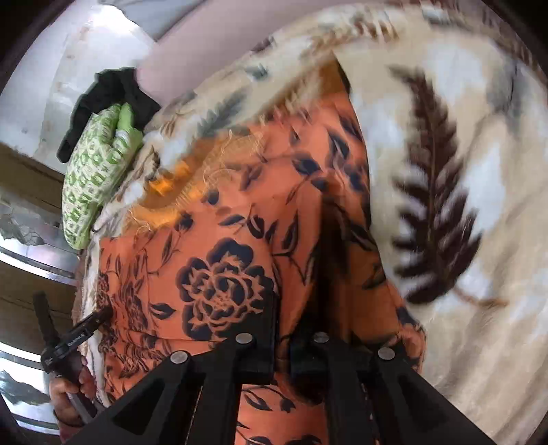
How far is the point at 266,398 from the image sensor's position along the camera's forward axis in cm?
10.8

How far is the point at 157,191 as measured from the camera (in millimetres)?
244

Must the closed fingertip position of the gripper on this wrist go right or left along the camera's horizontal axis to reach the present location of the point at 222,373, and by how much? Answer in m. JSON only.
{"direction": "left", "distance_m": 0.020}

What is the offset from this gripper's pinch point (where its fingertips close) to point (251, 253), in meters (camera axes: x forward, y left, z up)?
(0.003, 0.018, 0.029)

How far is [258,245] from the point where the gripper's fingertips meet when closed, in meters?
0.037

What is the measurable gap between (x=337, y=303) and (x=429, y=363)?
65 millimetres

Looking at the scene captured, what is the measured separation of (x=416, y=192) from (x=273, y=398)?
6.12 inches

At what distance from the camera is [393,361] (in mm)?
61

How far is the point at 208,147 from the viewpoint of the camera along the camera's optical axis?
0.218m

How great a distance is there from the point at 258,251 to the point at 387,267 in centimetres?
7.7

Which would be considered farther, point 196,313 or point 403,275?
point 196,313

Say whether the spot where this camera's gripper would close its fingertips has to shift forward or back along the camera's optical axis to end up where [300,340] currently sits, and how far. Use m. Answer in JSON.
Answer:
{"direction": "back", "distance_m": 0.048}

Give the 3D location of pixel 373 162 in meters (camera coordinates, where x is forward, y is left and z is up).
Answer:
(0.126, -0.065, 0.054)

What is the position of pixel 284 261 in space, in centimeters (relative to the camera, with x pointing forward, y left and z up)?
(10.8, -0.4, -1.1)

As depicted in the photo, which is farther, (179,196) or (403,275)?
(179,196)

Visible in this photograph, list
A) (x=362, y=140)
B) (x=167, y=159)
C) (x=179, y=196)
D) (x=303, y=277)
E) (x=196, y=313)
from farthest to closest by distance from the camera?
(x=167, y=159) → (x=179, y=196) → (x=196, y=313) → (x=362, y=140) → (x=303, y=277)

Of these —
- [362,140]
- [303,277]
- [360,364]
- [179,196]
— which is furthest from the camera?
[179,196]

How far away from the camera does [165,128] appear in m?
0.351

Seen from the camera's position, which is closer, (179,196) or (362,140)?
(362,140)

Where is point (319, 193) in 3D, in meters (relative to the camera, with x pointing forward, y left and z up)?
(0.104, -0.021, 0.024)

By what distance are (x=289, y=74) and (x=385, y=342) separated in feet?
0.937

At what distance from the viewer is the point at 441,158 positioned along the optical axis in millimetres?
98

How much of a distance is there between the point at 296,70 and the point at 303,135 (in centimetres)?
15.3

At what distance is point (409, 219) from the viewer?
0.105 meters

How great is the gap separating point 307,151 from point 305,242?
6.9 centimetres

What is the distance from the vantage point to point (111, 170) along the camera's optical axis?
368 millimetres

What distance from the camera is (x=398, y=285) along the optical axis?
9.9cm
